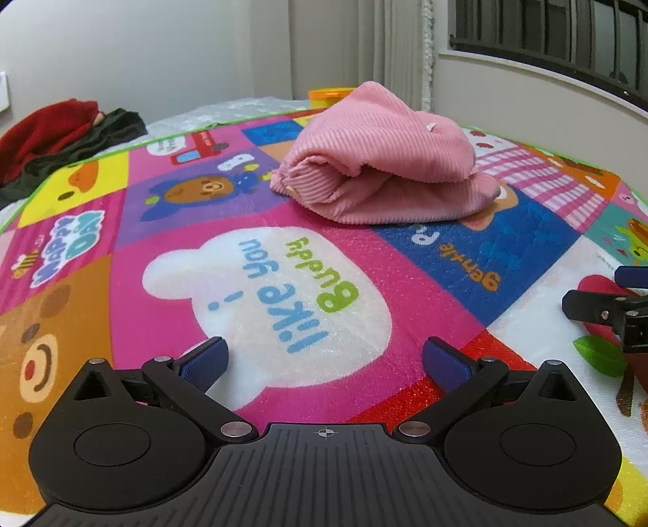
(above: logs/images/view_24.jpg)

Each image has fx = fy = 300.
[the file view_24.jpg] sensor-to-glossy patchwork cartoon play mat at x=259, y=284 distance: 185 mm
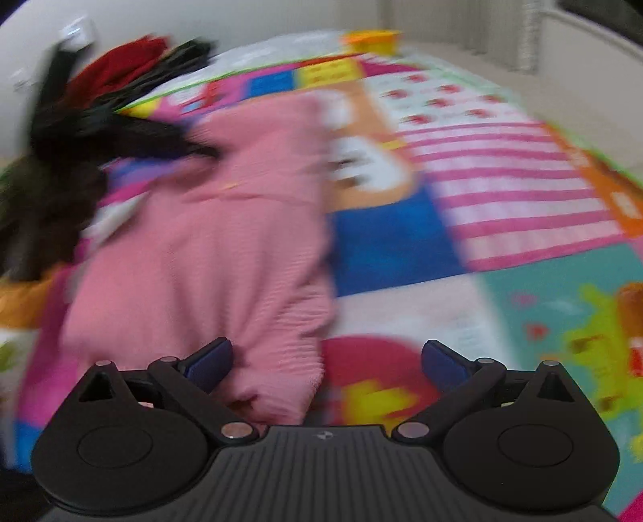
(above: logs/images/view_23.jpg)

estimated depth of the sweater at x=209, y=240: 178 mm
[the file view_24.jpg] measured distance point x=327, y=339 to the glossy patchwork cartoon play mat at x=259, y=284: 59 mm
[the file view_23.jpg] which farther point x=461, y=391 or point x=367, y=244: Point x=367, y=244
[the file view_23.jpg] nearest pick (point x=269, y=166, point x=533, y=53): Point x=269, y=166
